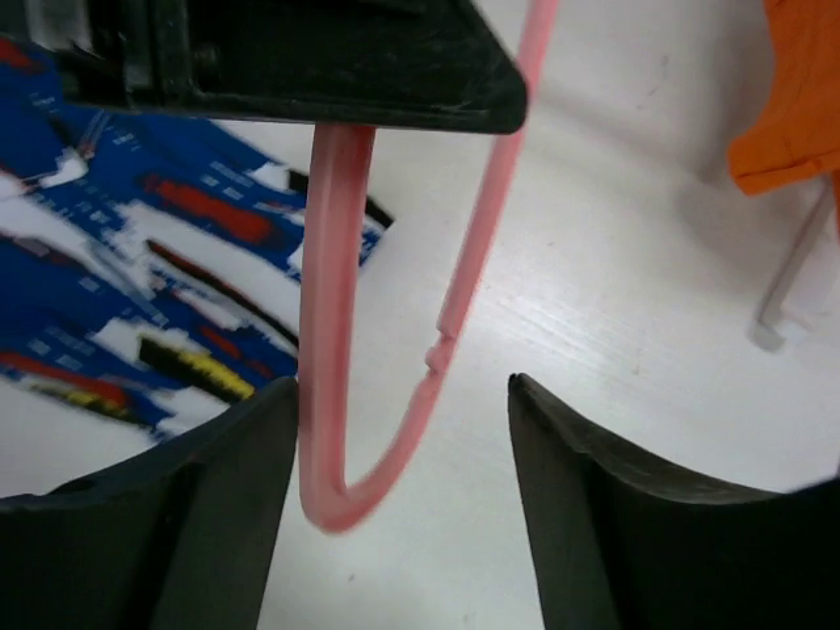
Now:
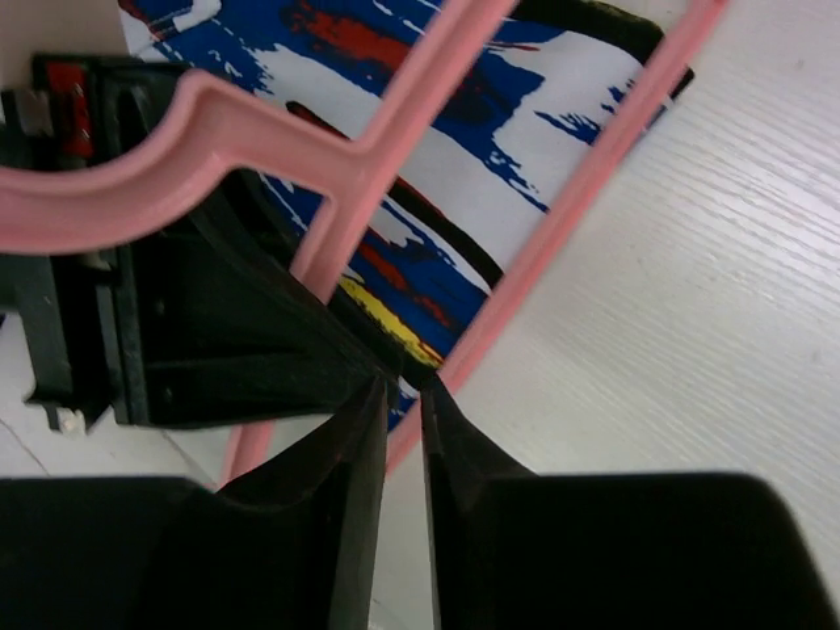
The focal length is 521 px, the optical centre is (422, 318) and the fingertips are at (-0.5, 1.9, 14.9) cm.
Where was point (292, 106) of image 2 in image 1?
[150, 243]
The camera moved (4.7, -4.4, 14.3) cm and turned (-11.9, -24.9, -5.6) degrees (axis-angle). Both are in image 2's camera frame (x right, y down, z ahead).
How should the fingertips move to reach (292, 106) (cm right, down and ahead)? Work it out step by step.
Match in image 1: (150, 243)
Lens distortion: small
Without the rotation = (150, 243) rotated by (11.9, 24.9, 5.6) degrees = (404, 127)
Parallax in x = 404 − 292 = 112 px
Pixels from centre = 404 − 422 = -18 px
Depth = (focal length × move right − pixels from centre × move ahead) ÷ parallax = (521 × 4.7 − (-18) × 14.3) ÷ 112 = (2448.7 − (-257.4)) ÷ 112 = 2706.1 ÷ 112 = 24.2 cm
Right of the camera = (x − centre x) × depth ÷ focal length = (292 − 422) × 24.2 ÷ 521 = -6.0 cm
Down from the camera = (y − centre y) × depth ÷ focal length = (106 − 318) × 24.2 ÷ 521 = -9.8 cm
From the fingertips = (right, down, depth) − fingertips = (-6.0, -9.8, 24.2) − (-0.5, 1.9, 14.9) = (-5.5, -11.7, 9.3) cm
Between the fingers? no
